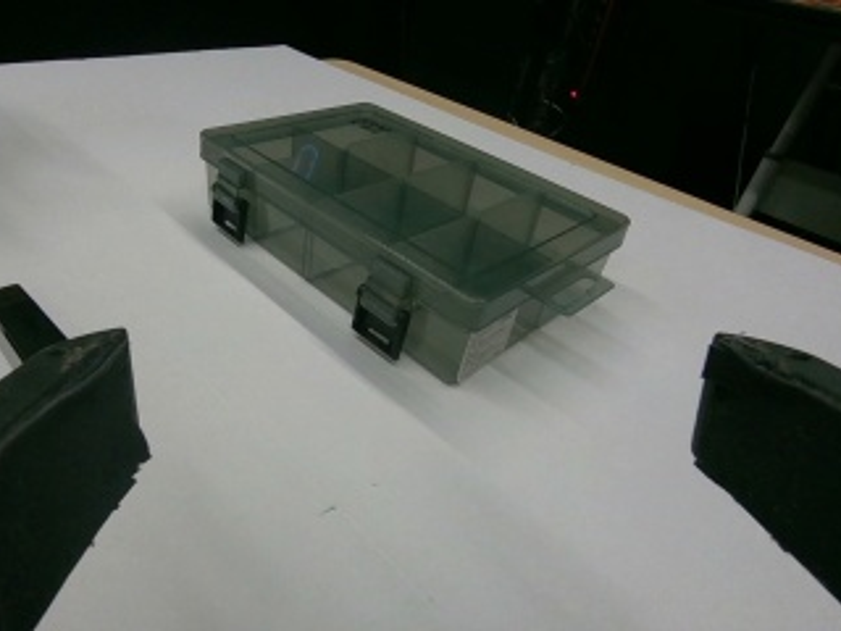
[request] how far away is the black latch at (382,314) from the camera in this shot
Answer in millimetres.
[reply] 238 mm.
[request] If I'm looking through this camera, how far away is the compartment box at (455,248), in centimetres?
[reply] 27.6 cm.
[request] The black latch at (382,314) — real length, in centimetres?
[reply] 3.9 cm.
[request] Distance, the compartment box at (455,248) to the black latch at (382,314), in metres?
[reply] 0.061 m.
